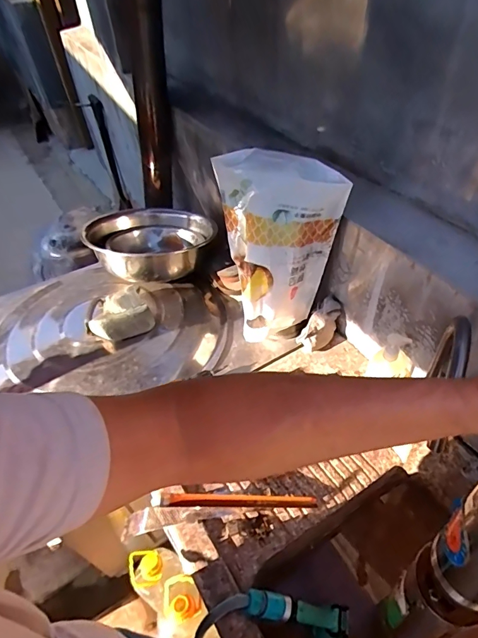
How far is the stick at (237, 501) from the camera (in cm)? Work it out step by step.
Edges: (160, 500), (317, 501)
Physical size: about 27.7 cm
Size in pixels = sqrt((317 - 160)^2 + (501 - 500)^2) = 157 px
Focal length: about 400 px
Distance = focal length * physical size / size in pixels = 400 * 27.7 / 157 = 70.6 cm
